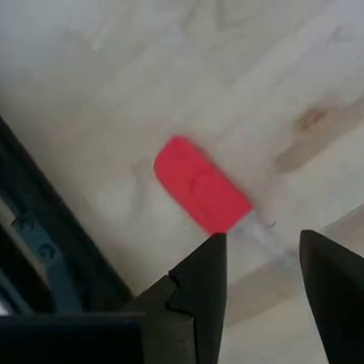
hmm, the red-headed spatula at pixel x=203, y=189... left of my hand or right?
left
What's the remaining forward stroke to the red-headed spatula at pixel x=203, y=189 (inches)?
3.9
